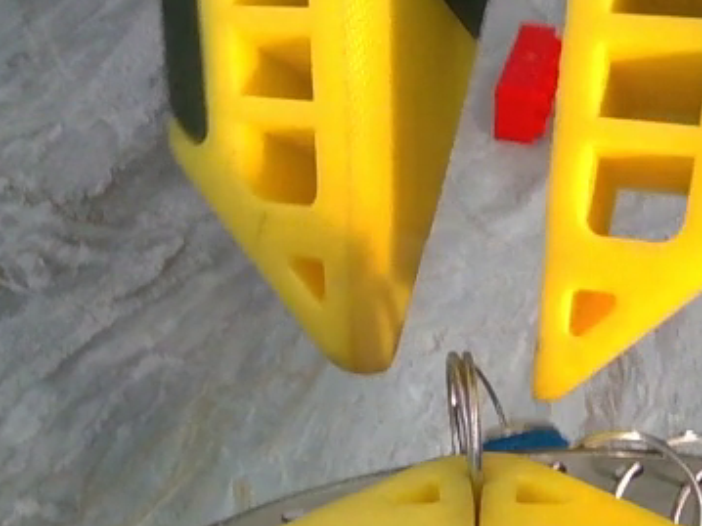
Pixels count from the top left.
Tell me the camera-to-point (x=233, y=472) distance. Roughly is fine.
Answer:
0.27 metres
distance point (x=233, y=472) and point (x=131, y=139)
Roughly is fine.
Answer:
0.20 metres
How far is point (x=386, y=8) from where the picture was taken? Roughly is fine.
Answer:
0.10 metres
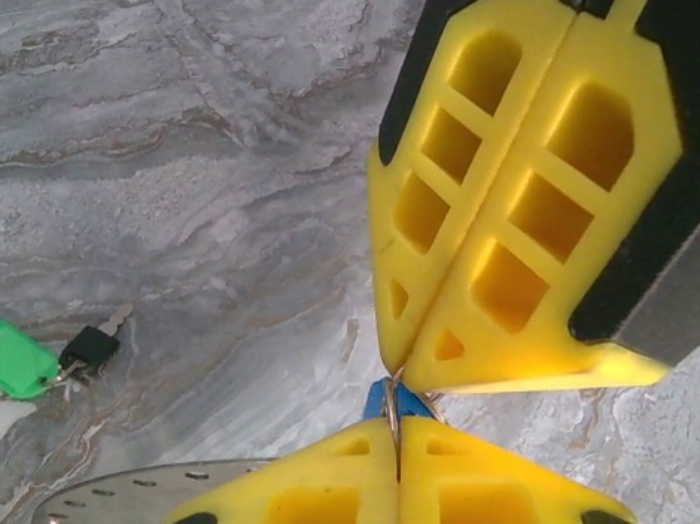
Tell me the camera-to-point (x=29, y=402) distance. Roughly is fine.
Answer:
0.25 metres
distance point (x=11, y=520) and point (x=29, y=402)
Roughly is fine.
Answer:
0.05 metres
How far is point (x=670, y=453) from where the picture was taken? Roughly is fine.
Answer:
0.26 metres
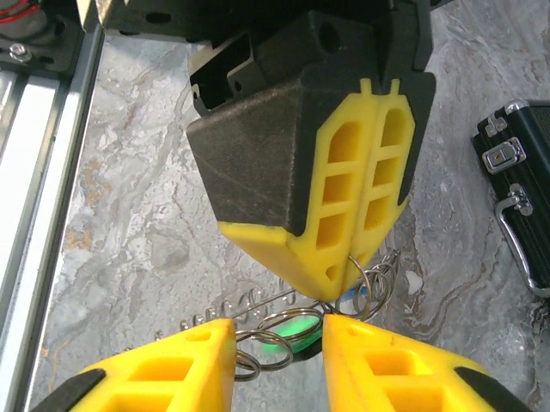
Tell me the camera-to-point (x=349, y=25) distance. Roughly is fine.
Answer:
0.07 metres
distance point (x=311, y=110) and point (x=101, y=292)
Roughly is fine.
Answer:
0.22 metres
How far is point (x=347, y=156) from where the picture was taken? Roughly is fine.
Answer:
0.08 metres
